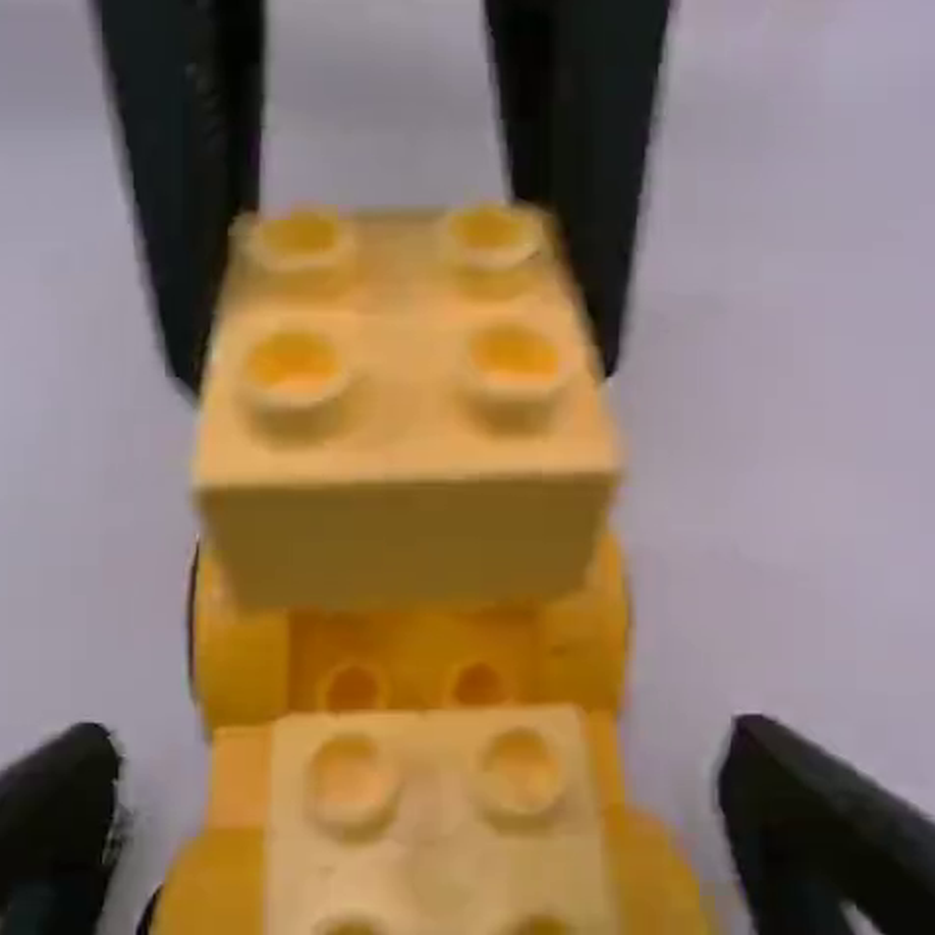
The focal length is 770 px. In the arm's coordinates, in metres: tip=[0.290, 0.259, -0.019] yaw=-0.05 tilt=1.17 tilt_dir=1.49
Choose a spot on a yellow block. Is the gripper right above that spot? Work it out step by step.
Yellow block: at (407, 541)
Spot straight below the gripper: (424, 763)
Gap right in the picture ~ -0.004 m
Gap up in the picture ~ 0.002 m
Picture right, in the arm's axes = (cos(yaw), sin(yaw)) = (cos(-0.05), sin(-0.05)) = (0.999, -0.050)
Picture up, in the arm's axes = (-sin(yaw), cos(yaw)) = (0.050, 0.999)
Move = gap right * picture right + gap up * picture up = -0.004 * (0.999, -0.050) + 0.002 * (0.050, 0.999) = (-0.004, 0.002) m
New position = tip + move = (0.290, 0.259) + (-0.004, 0.002) = (0.286, 0.261) m
Distance to move = sqrt((-0.004)**2 + 0.002**2) = 0.004 m
Lined up (within 0.02 m)? 0.004 < 0.02, so yes
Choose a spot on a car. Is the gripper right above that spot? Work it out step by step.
Car: at (242, 657)
Spot straight below the gripper: (424, 763)
Gap right in the picture ~ -0.021 m
Gap up in the picture ~ 0.005 m
Picture right, in the arm's axes = (cos(yaw), sin(yaw)) = (cos(-0.05), sin(-0.05)) = (0.999, -0.050)
Picture up, in the arm's axes = (-sin(yaw), cos(yaw)) = (0.050, 0.999)
Move = gap right * picture right + gap up * picture up = -0.021 * (0.999, -0.050) + 0.005 * (0.050, 0.999) = (-0.021, 0.006) m
New position = tip + move = (0.290, 0.259) + (-0.021, 0.006) = (0.269, 0.265) m
Distance to move = sqrt((-0.021)**2 + 0.006**2) = 0.022 m
Lined up (within 0.02 m)? 0.022 >= 0.02, so no
